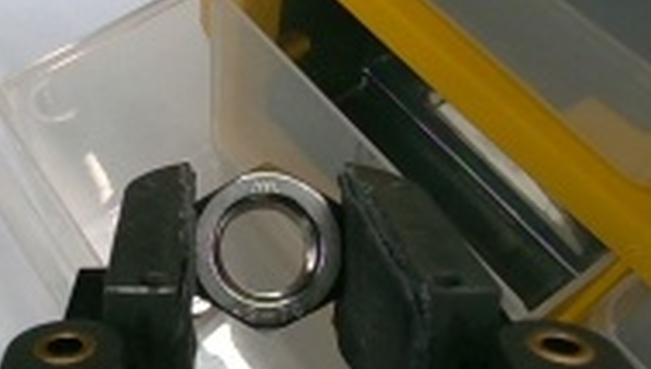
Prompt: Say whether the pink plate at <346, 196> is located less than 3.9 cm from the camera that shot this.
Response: This photo doesn't show any pink plate.

Prompt: quick check: the spot at pixel <332, 343> or the spot at pixel <442, 74> closer to cam? Use a full sentence.
Response: Of the spot at pixel <442, 74> and the spot at pixel <332, 343>, the one nearer the lens is the spot at pixel <442, 74>.

Prompt: Point to a steel nut.
Response: <270, 305>

